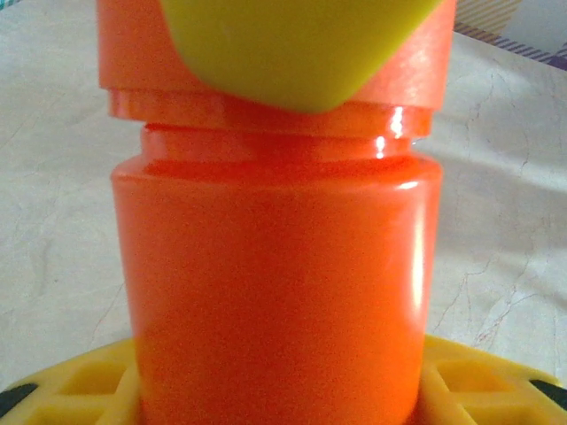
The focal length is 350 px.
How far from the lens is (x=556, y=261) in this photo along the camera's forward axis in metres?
0.29

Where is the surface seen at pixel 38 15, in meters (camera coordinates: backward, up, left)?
(-0.391, 0.225, 0.272)

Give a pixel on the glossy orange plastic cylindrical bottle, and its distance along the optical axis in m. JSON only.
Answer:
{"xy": [275, 293], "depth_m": 0.047}

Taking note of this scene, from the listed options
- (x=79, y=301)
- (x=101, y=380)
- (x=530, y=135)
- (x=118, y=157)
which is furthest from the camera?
(x=530, y=135)

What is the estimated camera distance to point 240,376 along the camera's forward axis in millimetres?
51

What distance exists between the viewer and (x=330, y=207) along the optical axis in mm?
45

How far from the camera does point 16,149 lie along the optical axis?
283 millimetres

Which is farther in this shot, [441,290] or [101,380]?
[441,290]

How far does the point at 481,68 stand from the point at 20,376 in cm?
56.4

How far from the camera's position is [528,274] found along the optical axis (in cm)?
27.8

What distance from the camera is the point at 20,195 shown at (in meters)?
0.26

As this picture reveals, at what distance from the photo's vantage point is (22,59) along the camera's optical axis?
345 mm

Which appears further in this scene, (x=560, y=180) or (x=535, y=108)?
(x=535, y=108)

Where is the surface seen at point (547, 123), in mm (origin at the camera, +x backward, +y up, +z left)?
(-403, 106, -316)

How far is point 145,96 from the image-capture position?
0.161ft

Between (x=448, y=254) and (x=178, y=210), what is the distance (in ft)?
0.92

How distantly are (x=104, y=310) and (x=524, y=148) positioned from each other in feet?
1.40

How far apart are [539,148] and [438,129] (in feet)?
0.38
